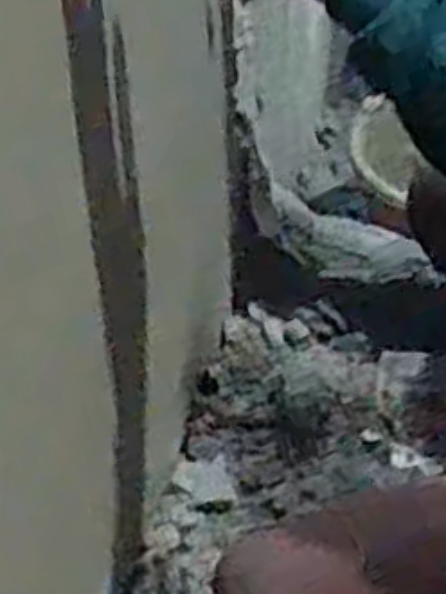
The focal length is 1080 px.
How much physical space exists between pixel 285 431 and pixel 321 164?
0.56 metres

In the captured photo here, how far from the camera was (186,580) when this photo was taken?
890 millimetres

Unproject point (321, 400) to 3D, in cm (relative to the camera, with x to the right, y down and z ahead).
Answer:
(8.9, 9.4, 102.1)

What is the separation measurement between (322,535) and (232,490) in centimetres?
33.2

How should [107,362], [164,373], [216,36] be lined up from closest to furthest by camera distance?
1. [107,362]
2. [216,36]
3. [164,373]

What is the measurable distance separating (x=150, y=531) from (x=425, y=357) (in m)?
0.32

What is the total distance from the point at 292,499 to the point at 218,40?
0.39 meters

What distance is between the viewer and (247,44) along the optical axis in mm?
1041

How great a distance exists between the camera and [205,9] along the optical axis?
0.85m

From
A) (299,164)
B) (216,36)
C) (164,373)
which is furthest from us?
(299,164)

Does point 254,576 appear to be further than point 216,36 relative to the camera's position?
No

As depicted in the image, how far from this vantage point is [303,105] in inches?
57.27

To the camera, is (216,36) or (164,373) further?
(164,373)

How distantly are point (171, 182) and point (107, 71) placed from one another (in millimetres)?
302

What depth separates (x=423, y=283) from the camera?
107.3 cm

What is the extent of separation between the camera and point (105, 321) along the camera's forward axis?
2.272 ft

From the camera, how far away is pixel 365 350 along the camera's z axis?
3.469ft

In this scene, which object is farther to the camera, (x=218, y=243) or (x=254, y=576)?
(x=218, y=243)

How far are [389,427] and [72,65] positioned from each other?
54.9cm

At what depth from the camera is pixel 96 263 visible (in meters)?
0.67

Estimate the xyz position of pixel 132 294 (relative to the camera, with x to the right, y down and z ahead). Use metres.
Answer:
(-0.063, -0.002, 0.748)

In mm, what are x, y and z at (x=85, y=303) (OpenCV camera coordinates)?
(-86, 4, 673)

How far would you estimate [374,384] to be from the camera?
1036 millimetres
